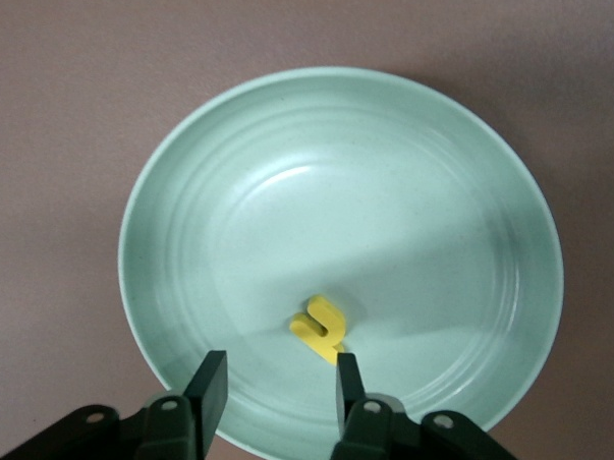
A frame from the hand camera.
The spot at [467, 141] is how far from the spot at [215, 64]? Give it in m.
Measured point to point, the spot at [215, 64] and the spot at [467, 141] are 0.116 m apart.
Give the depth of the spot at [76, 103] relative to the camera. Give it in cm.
Relative to the camera, the spot at [76, 103] sits at a depth of 19.6 cm.
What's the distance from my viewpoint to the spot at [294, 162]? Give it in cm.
Relative to the camera, the spot at [294, 162] sits at a depth of 18.6 cm.
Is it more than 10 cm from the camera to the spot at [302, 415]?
Yep
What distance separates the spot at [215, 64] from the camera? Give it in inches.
Looking through the camera, the spot at [215, 64] is about 7.2 in away.
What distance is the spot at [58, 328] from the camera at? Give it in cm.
Relative to the camera, the spot at [58, 328] sits at a depth of 23.8 cm.
